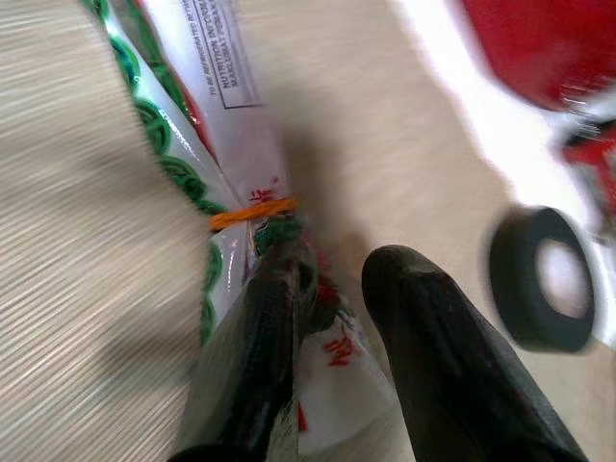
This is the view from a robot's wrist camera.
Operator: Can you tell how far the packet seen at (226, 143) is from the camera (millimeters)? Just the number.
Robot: 103
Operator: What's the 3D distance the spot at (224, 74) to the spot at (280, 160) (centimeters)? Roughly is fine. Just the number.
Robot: 3
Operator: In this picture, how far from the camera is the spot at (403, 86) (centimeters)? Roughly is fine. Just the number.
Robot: 16
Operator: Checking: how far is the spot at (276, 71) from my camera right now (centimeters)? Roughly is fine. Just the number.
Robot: 12
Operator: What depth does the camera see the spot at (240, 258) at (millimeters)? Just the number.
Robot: 102
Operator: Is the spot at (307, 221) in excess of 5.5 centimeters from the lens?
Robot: Yes.
